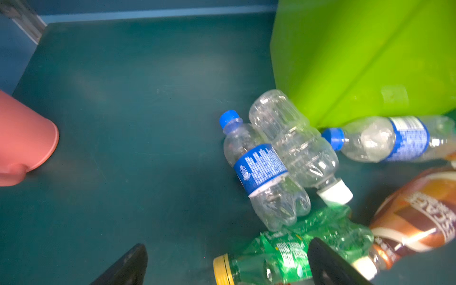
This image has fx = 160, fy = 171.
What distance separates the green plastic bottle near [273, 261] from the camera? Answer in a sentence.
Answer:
Measured from the camera, the green plastic bottle near [273, 261] is 14.5 centimeters away.
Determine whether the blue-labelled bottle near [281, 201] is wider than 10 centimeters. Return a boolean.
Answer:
false
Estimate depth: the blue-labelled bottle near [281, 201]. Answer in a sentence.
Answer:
Looking through the camera, the blue-labelled bottle near [281, 201] is about 17.2 centimeters away.
